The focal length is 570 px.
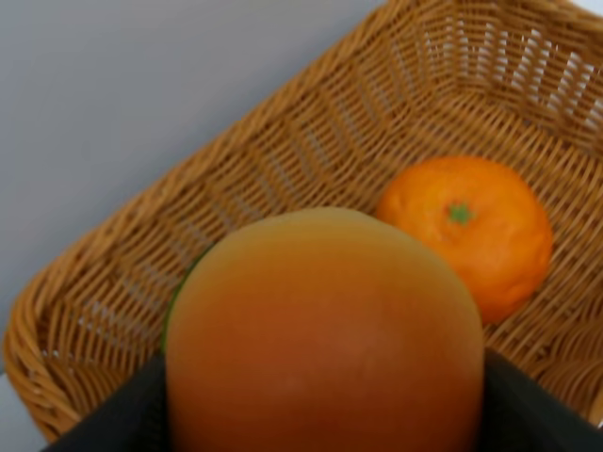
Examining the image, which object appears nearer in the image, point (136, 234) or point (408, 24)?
point (136, 234)

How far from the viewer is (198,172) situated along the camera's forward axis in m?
0.25

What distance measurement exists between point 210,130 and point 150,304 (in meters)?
0.11

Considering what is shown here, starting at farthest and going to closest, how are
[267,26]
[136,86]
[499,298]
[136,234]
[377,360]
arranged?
[267,26], [136,86], [136,234], [499,298], [377,360]

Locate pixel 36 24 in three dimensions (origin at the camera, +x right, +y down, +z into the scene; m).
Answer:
(-0.108, -0.082, 0.230)

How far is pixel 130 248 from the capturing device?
9.89 inches

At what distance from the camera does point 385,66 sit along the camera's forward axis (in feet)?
0.98

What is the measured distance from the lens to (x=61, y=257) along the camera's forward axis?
236mm

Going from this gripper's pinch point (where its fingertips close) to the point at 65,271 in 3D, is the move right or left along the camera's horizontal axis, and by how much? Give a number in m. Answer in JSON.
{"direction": "left", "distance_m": 0.100}

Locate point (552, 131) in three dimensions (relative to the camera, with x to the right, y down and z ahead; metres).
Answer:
(0.128, -0.051, 0.299)

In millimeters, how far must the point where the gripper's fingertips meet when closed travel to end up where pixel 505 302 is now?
118

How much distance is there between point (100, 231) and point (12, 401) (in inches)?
3.75

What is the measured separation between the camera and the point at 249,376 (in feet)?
0.32

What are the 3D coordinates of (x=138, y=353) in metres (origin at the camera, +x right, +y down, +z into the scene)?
(-0.077, 0.057, 0.264)

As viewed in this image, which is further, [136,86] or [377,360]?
[136,86]

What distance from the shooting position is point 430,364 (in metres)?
0.10

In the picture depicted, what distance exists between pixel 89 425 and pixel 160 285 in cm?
18.3

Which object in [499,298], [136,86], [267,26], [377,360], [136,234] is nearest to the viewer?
[377,360]

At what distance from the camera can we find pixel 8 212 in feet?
0.90

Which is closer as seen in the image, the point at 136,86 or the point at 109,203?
the point at 136,86

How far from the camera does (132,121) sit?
28.8 centimetres

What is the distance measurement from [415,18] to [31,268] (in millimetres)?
239

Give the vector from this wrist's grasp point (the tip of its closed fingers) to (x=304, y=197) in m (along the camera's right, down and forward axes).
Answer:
(-0.004, -0.047, 0.175)

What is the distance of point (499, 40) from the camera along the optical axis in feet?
0.98

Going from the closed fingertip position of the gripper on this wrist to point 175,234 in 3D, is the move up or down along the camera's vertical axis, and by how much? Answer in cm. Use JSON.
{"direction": "up", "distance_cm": 2.8}

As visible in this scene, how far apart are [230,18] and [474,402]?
0.793ft

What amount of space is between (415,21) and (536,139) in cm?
8.9
